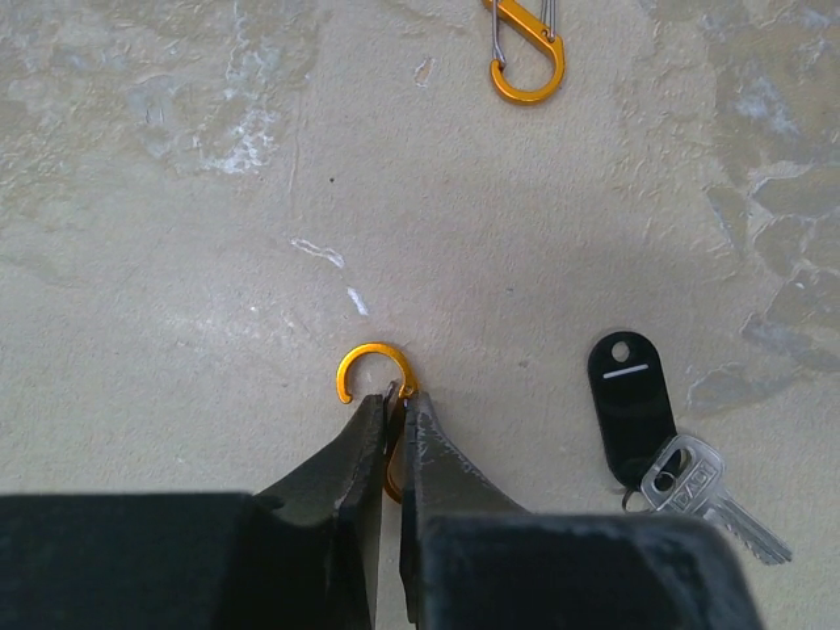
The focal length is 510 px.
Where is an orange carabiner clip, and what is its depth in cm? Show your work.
Location: (544, 38)
Opposite edges: (494, 53), (562, 46)
Apparent size = √((562 − 494)² + (53 − 46)²) = 68 px
True size ≈ 2.0 cm
Distance from the camera = focal length × true size / apparent size = 510 × 2.0 / 68 = 15.0 cm
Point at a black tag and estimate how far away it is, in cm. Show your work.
Location: (625, 368)
Opposite edges: (616, 332), (646, 469)
Apparent size = √((646 − 616)² + (469 − 332)²) = 140 px
True size ≈ 4.2 cm
Distance from the camera = focal length × true size / apparent size = 510 × 4.2 / 140 = 15.3 cm
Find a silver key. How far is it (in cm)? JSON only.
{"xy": [698, 492], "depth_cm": 15.3}
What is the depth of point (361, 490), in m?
0.08
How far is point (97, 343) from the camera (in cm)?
15.4
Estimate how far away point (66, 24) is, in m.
0.15
